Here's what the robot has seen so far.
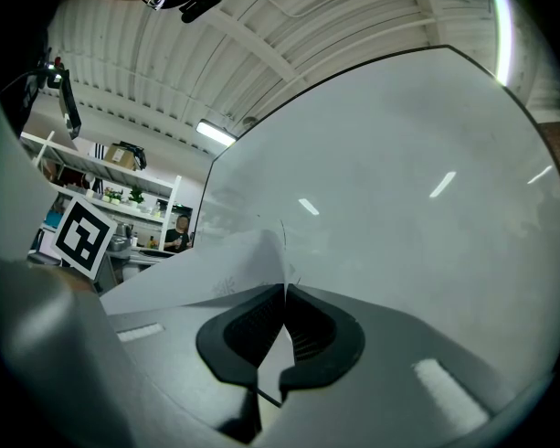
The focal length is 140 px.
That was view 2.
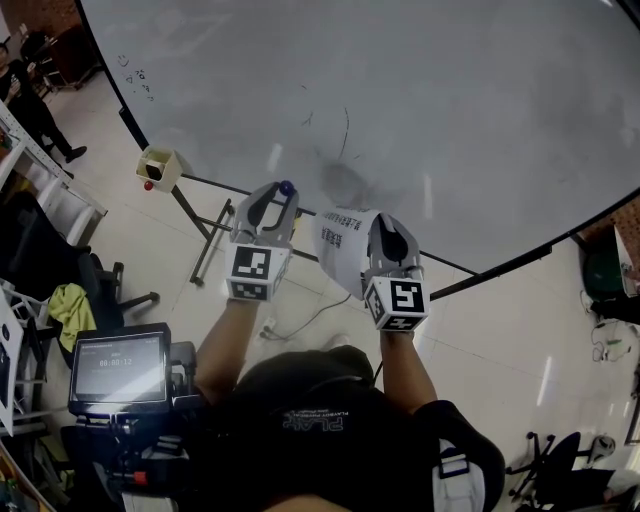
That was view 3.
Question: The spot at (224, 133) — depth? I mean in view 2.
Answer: The distance between the lens and the spot at (224, 133) is 134.5 centimeters.

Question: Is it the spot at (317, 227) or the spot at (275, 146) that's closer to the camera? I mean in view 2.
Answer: Looking at the spot at (317, 227) and the spot at (275, 146), what sits nearer the lens is the spot at (317, 227).

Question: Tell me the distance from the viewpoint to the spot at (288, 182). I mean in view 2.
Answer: The distance from the camera to the spot at (288, 182) is 29.4 centimeters.

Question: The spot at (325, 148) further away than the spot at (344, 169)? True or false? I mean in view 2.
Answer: true

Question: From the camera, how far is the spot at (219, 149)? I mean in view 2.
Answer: Measured from the camera, the spot at (219, 149) is 211.0 centimeters away.

